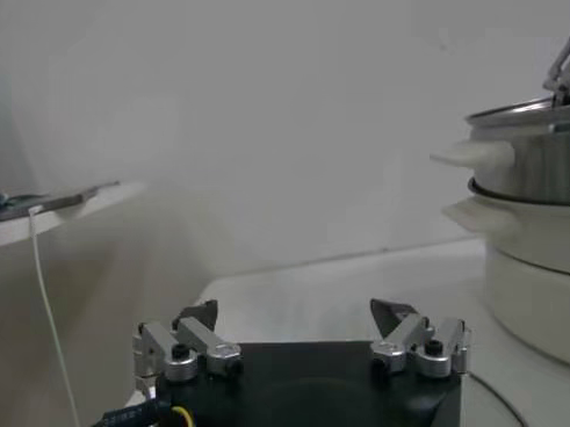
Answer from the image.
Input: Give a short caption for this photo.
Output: Robot gripper near a stacked pot
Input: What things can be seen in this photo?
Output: A black and silver gripper, a stacked pot with a lid, a white surface, a shelf with something on it, cables and a pale wall.
Input: Which of these is closer to the viewer: point (53, 354) or point (366, 176)? Use a full sentence.
Output: Looking at point (53, 354) and point (366, 176), what sits nearer the lens is point (366, 176).
Input: I need to know: is point (396, 368) nearer the camera than the steamer at pixel (568, 244) is?
Output: Yes.
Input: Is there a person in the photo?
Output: No, nobody is visible.
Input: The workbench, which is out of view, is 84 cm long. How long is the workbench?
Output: The workbench is 84 cm long.
Input: Say the depth of point (379, 92). A rough figure will do. Use a full sentence.
Output: In camera coordinates, point (379, 92) has a depth of 26 inches.
Input: What depth would a depth sensor at the camera report for point (121, 65)? A rough figure will do. Use a full sentence.
Output: Relative to the camera, point (121, 65) sits at a depth of 27 inches.
